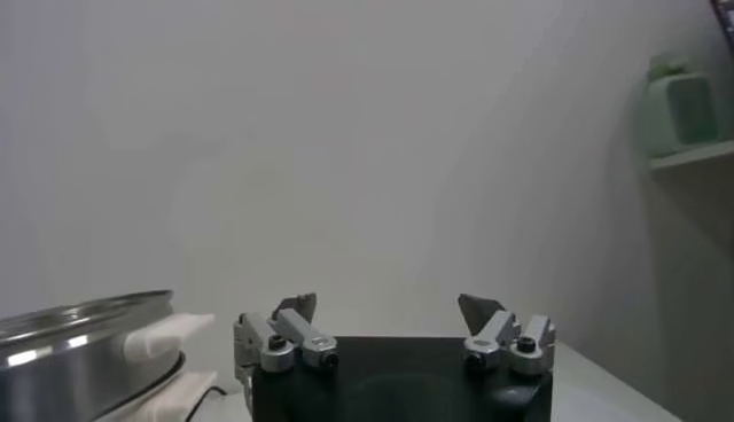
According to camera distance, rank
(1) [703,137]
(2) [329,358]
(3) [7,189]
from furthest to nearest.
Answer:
(3) [7,189] → (1) [703,137] → (2) [329,358]

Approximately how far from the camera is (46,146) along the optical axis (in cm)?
70.6

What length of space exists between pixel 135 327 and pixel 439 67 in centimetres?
61.2

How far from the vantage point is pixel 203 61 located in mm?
696

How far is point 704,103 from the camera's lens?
650 millimetres

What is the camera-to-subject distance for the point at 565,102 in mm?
684

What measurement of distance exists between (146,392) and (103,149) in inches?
22.64

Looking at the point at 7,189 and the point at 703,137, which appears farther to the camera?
the point at 7,189

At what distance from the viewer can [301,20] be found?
0.689 meters

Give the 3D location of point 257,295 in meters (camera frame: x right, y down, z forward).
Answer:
(-0.206, 0.150, 0.680)

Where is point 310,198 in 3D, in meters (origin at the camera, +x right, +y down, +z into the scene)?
(-0.111, -0.025, 0.683)

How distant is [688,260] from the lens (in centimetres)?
67.5

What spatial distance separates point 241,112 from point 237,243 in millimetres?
240

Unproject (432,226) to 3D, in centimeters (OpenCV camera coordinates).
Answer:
(11.1, 2.5, 67.7)

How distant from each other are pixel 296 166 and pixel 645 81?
2.167ft

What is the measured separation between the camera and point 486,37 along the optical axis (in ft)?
2.253

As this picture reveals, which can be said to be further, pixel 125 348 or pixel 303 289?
pixel 303 289

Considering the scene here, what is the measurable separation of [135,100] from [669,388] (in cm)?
110.9

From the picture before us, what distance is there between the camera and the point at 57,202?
705 millimetres

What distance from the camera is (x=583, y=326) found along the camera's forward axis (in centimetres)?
67.4

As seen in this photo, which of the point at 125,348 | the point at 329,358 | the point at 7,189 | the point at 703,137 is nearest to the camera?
the point at 329,358

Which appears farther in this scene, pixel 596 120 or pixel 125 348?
pixel 596 120

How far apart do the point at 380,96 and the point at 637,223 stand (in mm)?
521
